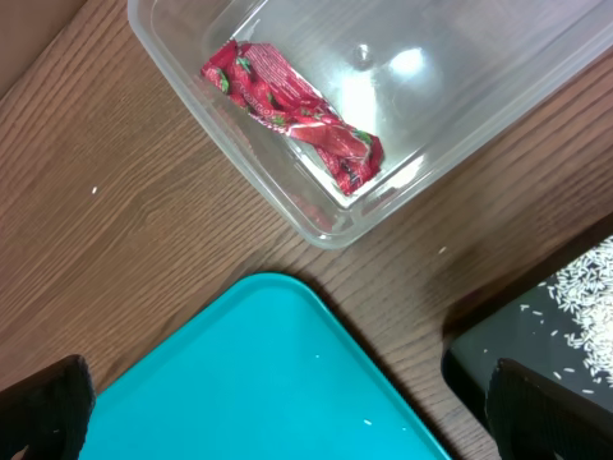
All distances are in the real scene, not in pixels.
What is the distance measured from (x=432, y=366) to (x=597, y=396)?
114mm

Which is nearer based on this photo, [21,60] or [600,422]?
[600,422]

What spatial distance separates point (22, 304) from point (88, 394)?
0.38 meters

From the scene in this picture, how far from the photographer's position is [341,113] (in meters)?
0.31

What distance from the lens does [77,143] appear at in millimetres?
357

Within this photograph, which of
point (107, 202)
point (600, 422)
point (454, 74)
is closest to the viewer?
point (600, 422)

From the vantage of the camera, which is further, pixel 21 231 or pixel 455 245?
pixel 21 231

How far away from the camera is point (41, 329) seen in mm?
392

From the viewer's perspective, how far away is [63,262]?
14.84 inches

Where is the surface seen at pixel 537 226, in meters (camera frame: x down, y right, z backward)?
(-0.002, 0.163, -0.299)

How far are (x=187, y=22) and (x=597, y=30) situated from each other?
0.27 m

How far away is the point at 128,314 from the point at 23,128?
0.643 ft

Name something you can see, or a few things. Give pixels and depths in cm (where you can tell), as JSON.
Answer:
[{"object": "clear bin", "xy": [304, 224]}, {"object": "red wrapper", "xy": [291, 115], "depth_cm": 27.9}]

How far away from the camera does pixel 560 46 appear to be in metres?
0.28

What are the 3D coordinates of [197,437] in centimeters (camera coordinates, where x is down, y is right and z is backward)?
(18.9, -10.0, -37.2)

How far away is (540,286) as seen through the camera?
301 millimetres

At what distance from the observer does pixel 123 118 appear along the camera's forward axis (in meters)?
0.34

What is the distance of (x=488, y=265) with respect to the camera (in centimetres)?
30.8
